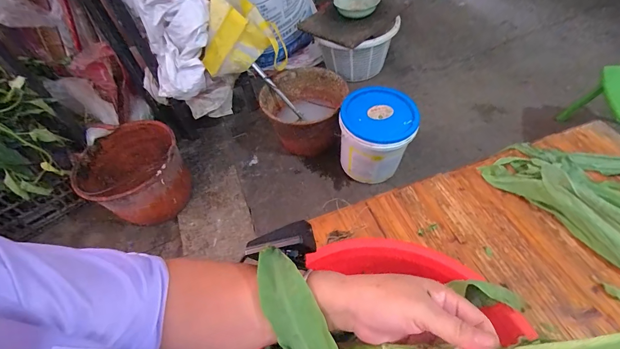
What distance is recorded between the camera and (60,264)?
236 millimetres

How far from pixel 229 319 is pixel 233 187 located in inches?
38.24

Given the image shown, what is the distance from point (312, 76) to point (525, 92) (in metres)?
0.899

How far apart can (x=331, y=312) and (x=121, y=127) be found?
1.087m

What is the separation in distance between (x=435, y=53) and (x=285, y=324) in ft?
5.431

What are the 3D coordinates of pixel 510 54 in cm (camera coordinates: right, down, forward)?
(95.1, -56.9, 147.6)

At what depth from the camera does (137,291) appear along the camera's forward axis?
27.8cm

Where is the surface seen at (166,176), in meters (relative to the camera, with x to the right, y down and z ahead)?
(-0.468, 0.007, 1.016)

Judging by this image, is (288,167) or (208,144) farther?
(208,144)

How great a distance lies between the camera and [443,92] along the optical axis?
142.3 centimetres

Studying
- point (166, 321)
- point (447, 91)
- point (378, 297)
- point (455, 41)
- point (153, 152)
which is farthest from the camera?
point (455, 41)

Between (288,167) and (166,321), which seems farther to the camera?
(288,167)

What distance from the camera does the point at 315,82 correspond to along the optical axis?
1314mm

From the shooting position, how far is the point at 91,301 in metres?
0.239

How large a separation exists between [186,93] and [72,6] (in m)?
0.540

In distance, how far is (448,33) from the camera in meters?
1.683

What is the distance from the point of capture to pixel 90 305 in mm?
236

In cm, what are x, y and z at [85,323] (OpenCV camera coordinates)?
(-16.3, 10.8, 22.6)

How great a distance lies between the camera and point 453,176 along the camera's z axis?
20.63 inches

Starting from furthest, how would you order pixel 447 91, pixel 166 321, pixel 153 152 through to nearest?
1. pixel 447 91
2. pixel 153 152
3. pixel 166 321

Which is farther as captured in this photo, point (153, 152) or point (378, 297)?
point (153, 152)

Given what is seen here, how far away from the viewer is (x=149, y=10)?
94.4 centimetres

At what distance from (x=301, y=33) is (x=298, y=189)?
0.926 metres
